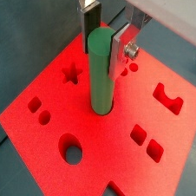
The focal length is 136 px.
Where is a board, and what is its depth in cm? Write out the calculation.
Position in the image: (46, 139)
Edge pixels: (18, 96), (187, 155)
Size in pixels = sqrt((187 - 18)^2 + (155 - 96)^2) = 179 px
Actual size ≈ 25.0 cm
Depth = focal length * actual size / size in pixels = 136 * 25.0 / 179 = 19.0 cm
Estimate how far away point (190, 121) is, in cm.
19.2
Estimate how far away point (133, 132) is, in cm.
20.4
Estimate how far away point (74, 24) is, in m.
0.295
